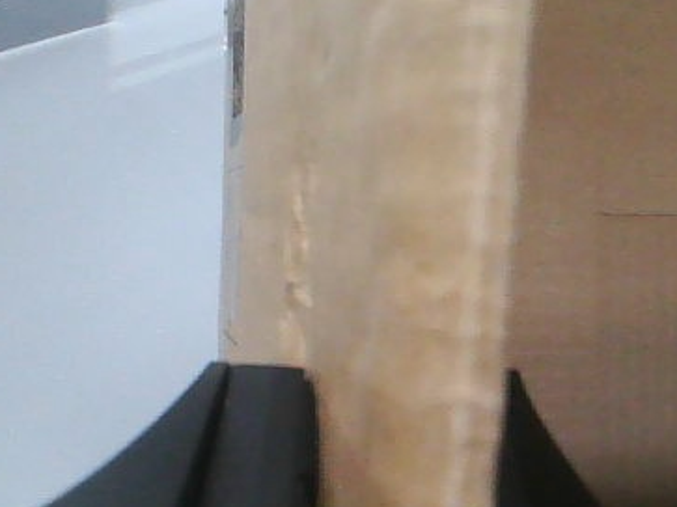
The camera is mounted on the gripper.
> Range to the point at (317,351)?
Roughly 4.2 inches.
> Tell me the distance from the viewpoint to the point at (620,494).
Roughly 13.7 inches.
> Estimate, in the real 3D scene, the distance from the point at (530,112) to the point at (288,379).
Roughly 10.0 inches.
